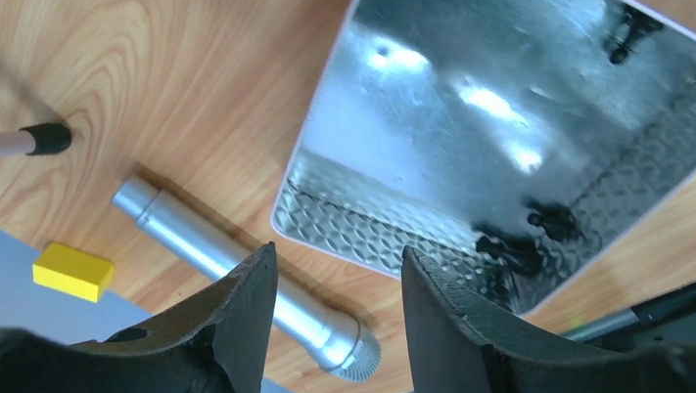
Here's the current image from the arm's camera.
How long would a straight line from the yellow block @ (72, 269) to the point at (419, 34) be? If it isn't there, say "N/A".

30.9 cm

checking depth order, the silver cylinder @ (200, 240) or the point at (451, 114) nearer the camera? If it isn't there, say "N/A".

the point at (451, 114)

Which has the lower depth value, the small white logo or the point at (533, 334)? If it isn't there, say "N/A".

N/A

